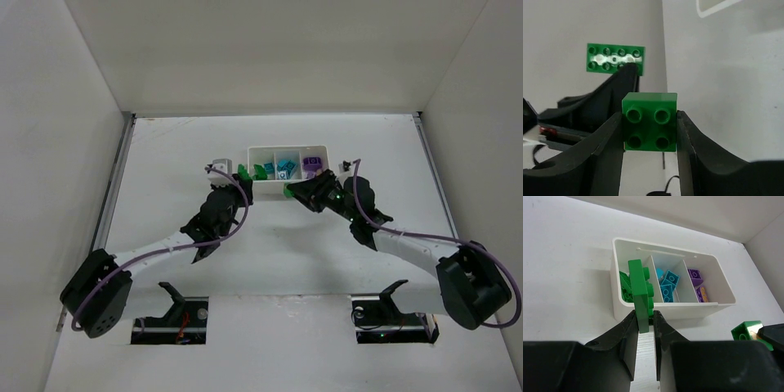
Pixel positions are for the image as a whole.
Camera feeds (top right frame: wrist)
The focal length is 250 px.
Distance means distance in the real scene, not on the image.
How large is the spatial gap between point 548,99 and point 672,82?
36.9cm

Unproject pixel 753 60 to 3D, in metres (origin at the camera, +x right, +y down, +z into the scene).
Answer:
(0.137, -0.052, 0.331)

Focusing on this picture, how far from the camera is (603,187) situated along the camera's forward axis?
93mm

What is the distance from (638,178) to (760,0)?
749 millimetres

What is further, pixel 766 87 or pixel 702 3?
pixel 766 87

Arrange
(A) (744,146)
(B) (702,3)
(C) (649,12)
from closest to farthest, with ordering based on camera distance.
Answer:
(B) (702,3), (A) (744,146), (C) (649,12)

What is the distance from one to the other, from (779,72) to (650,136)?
0.214 metres

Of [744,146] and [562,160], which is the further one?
[744,146]

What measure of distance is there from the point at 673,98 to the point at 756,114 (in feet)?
0.761

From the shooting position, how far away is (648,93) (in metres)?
0.157

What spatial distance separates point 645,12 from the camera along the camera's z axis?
0.767m

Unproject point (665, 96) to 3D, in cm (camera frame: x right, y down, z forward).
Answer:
(0.7, -0.1, 15.0)

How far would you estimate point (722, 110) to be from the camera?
0.429 m

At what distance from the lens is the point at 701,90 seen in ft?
1.669

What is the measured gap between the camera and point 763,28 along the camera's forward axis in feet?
0.993

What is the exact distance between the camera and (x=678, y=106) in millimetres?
660

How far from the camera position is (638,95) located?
0.151 meters
